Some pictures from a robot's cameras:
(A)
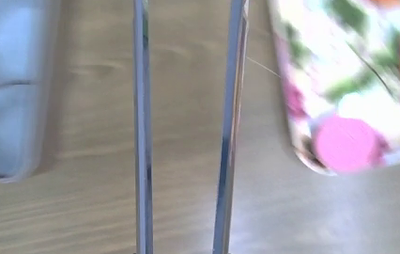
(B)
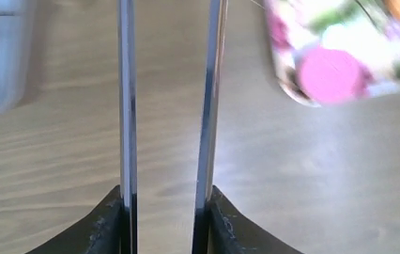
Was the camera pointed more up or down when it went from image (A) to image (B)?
Down.
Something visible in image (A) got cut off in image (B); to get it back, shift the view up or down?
Up.
